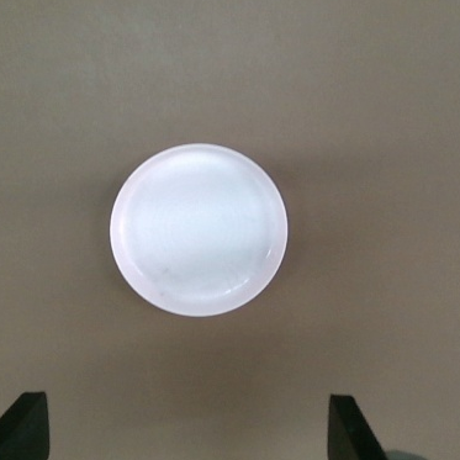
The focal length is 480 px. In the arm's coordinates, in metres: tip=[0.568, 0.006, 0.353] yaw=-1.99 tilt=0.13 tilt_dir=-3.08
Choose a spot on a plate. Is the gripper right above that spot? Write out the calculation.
Plate: at (199, 221)
Spot straight below the gripper: (191, 212)
Error right in the image ~ 0.008 m
Error up in the image ~ -0.011 m
Image right, in the arm's axes = (cos(yaw), sin(yaw)) = (cos(-1.99), sin(-1.99)) = (-0.407, -0.913)
Image up, in the arm's axes = (-sin(yaw), cos(yaw)) = (0.913, -0.407)
Move = error right * image right + error up * image up = 0.008 * (-0.407, -0.913) + (-0.011) * (0.913, -0.407) = (-0.013, -0.003) m
Goal = tip + move = (0.568, 0.006) + (-0.013, -0.003) = (0.555, 0.003) m
Length of the move = sqrt((-0.013)**2 + (-0.003)**2) = 0.013 m
Lined up (within 0.02 m)? 0.013 < 0.02, so yes
